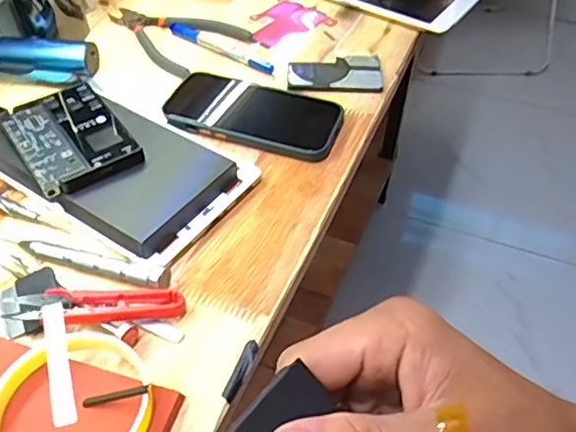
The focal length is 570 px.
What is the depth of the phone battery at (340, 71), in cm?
54.9
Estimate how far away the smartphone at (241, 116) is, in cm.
50.0
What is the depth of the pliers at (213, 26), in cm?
58.6
